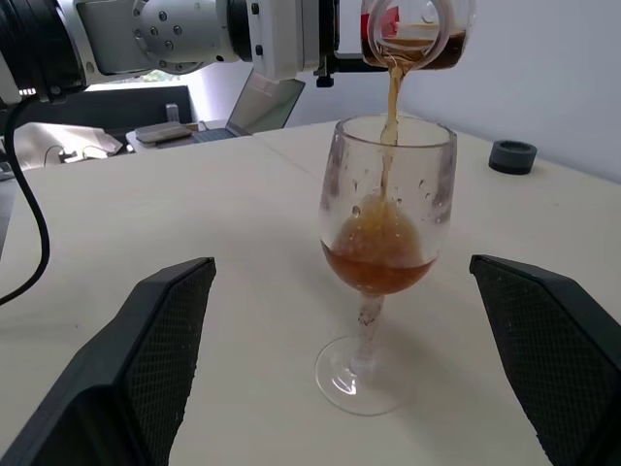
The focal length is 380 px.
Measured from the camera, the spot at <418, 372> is 26.6 centimeters away.
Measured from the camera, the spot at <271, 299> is 32.9 centimeters away.
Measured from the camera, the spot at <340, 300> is 33.0 centimeters away.
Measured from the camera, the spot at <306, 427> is 23.1 centimeters away.
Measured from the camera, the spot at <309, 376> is 26.3 centimeters away.
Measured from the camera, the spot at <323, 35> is 22.2 centimeters away.
